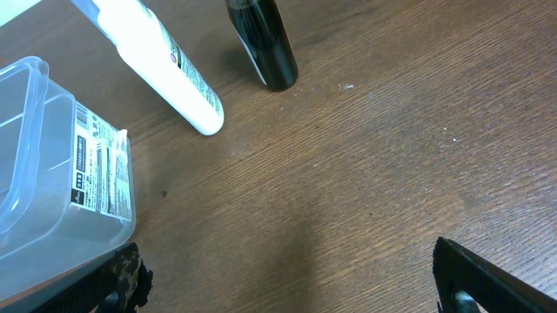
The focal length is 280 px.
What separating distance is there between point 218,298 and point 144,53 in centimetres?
16.7

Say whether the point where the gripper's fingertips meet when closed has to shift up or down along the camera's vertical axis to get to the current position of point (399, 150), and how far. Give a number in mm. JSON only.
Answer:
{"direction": "up", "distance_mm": 38}

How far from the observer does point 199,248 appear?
20.9 cm

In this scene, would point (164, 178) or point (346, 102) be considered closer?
point (346, 102)

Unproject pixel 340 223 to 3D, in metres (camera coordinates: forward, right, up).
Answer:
(0.187, 0.043, -0.045)

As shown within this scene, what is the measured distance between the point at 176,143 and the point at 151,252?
0.315ft

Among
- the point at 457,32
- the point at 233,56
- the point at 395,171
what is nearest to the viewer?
the point at 395,171

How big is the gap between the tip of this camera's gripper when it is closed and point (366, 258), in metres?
0.101

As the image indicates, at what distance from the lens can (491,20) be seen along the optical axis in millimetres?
215

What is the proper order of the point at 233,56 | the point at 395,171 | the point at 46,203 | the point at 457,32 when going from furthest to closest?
the point at 233,56, the point at 457,32, the point at 395,171, the point at 46,203

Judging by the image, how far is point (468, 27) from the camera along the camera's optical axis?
0.219 metres

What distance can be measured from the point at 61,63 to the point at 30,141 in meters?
0.282

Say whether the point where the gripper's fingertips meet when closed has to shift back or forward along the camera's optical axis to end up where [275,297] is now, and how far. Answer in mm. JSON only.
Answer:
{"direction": "forward", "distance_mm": 85}

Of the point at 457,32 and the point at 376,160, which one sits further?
the point at 457,32

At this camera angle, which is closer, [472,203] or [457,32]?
[472,203]

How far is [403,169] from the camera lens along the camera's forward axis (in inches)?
7.46

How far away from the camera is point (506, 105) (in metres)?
0.186

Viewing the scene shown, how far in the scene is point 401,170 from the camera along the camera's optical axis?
18.9 centimetres

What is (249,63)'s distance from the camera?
0.897ft

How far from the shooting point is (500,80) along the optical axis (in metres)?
0.195

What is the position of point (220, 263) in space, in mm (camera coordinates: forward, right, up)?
(199, -39, -77)

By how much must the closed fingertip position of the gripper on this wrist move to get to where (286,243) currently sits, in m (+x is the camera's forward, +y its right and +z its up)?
(0.097, 0.008, -0.025)

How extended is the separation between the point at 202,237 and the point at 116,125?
0.167 metres

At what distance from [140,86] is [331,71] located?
207 millimetres

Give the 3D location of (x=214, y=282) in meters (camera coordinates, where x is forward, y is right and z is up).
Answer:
(0.195, -0.043, -0.088)

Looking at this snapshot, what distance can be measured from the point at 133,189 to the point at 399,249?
21.8cm

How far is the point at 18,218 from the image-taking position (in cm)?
14.4
